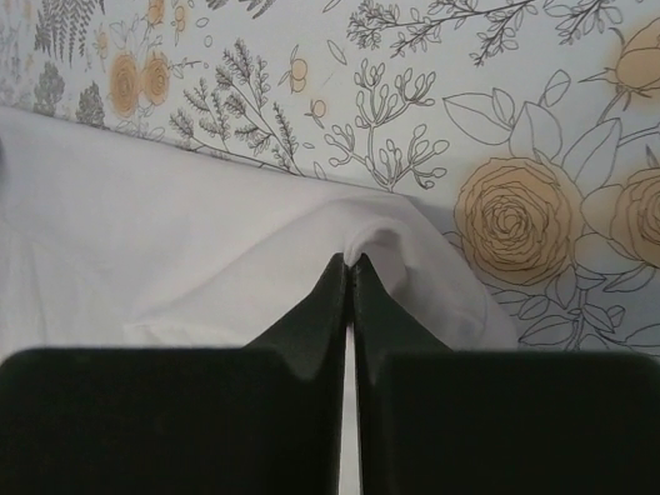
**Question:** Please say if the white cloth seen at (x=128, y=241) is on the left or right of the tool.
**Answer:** Left

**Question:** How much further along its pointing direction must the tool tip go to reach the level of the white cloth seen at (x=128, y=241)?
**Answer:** 9.8 cm

